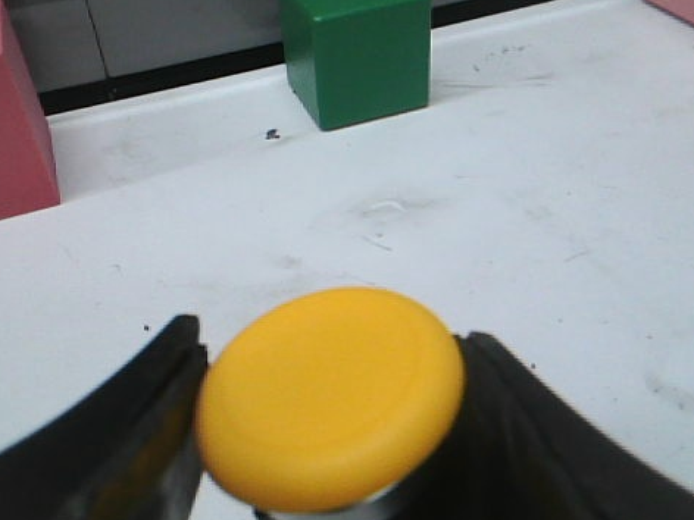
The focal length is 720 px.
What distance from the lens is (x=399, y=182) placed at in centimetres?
26.2

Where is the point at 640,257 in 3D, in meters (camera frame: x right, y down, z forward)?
(0.091, -0.001, 0.227)

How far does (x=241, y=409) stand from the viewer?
9.9cm

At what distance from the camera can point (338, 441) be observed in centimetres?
9.3

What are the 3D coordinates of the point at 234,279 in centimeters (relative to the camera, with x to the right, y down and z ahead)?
(-3.5, 0.6, 22.8)

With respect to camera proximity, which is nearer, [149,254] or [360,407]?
[360,407]

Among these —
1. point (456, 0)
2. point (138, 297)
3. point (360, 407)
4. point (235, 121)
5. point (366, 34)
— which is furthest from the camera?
point (456, 0)

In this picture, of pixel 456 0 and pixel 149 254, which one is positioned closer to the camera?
pixel 149 254

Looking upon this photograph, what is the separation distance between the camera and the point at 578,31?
13.52 inches

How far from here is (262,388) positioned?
10.1cm

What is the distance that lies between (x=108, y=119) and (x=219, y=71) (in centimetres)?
6.2

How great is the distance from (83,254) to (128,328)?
41 millimetres

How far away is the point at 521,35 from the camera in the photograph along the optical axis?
0.344m

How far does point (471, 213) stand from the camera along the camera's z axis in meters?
0.247

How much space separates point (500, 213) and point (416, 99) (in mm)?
74

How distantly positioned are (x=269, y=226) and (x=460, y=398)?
0.505 ft

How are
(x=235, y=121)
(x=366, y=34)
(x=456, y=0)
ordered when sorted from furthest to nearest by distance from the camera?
(x=456, y=0) → (x=235, y=121) → (x=366, y=34)

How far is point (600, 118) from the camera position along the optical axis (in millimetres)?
287

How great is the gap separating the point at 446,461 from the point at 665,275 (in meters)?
0.146

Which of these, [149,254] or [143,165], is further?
[143,165]

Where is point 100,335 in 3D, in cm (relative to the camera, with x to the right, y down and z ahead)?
(-7.2, 2.2, 21.3)

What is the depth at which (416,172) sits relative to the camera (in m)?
0.267

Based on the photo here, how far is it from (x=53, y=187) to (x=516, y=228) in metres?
0.163
